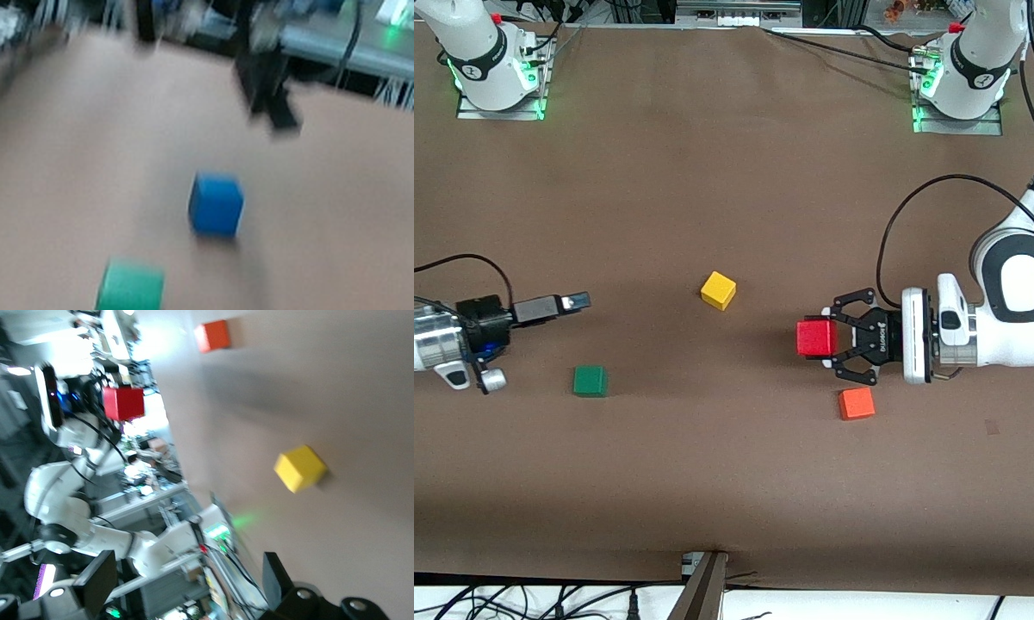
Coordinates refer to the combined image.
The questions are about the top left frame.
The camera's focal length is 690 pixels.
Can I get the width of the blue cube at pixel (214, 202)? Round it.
6 cm
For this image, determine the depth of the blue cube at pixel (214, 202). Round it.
76 cm
